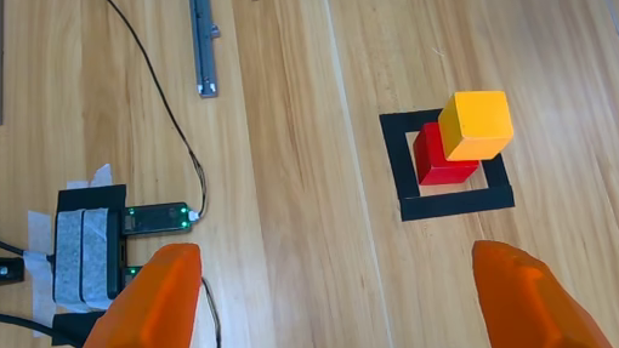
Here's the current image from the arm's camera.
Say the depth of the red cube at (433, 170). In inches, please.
15.2in
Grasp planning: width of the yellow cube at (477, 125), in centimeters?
5.3cm
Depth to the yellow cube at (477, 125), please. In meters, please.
0.343m
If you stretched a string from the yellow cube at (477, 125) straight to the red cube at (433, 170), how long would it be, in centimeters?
5.5cm
